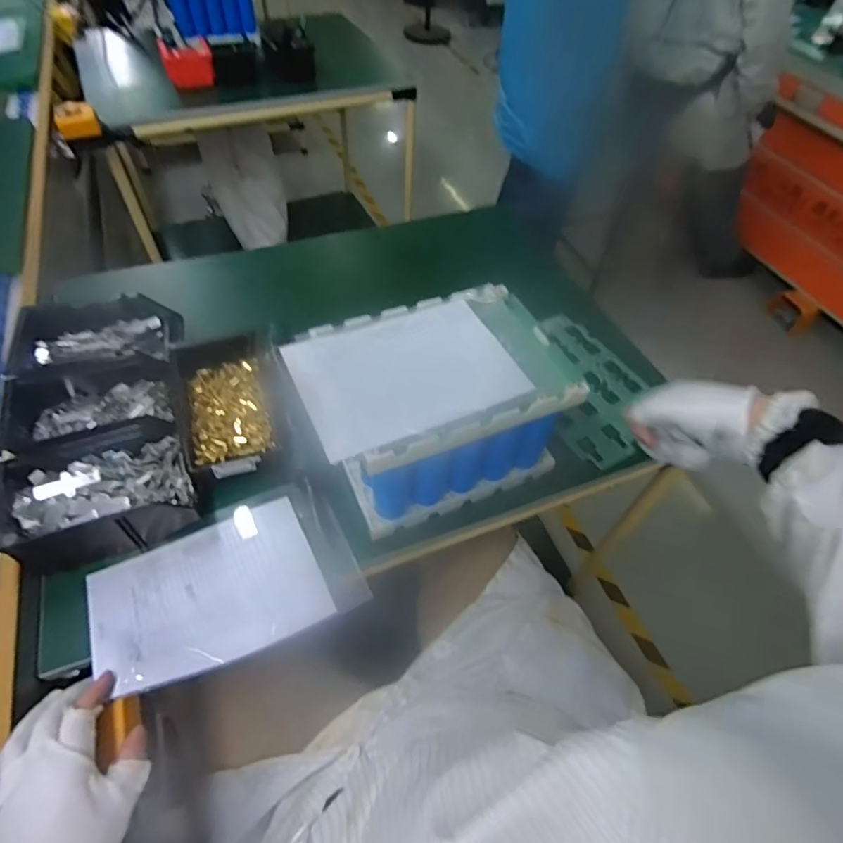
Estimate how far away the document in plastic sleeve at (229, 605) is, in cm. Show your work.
Edges: (91, 664), (348, 546)
Actual span: about 28.3 cm
Span in the image = sqrt((348 - 91)^2 + (664 - 546)^2) = 283 px
Focal length: about 500 px
Distance = focal length * actual span / span in the image = 500 * 28.3 / 283 = 50.0 cm
